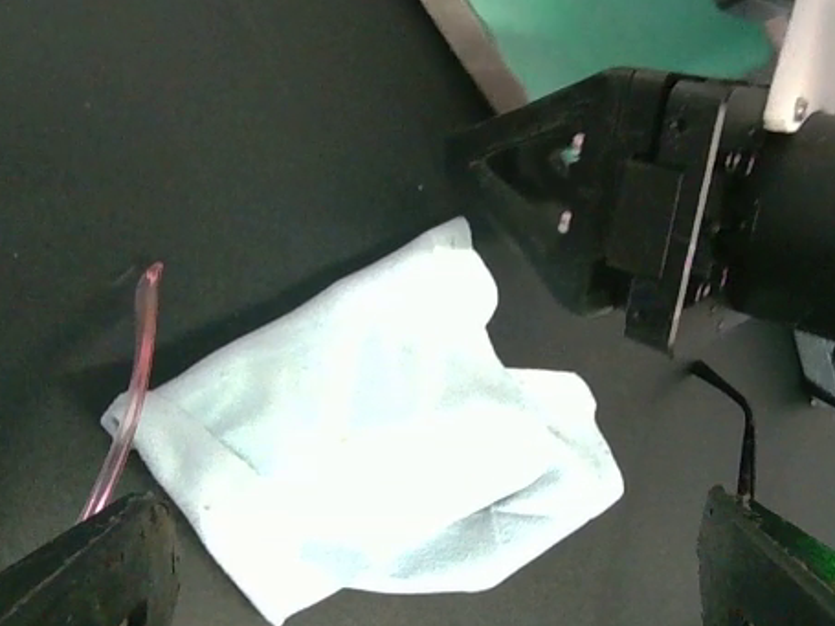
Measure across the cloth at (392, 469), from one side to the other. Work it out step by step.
True size ≈ 9.6 cm
Opposite edges: (296, 311), (467, 590)
Size in pixels = √((467 − 296)² + (590 − 311)²) = 327 px
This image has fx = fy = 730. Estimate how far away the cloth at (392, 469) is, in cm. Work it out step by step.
Depth = focal length × true size ÷ size in pixels = 730 × 9.6 ÷ 327 = 21.4 cm
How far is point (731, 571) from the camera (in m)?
0.08
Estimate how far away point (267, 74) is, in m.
0.22
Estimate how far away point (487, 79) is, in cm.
26.9
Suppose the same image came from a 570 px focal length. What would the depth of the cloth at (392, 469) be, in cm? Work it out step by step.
Depth = focal length × true size ÷ size in pixels = 570 × 9.6 ÷ 327 = 16.7 cm
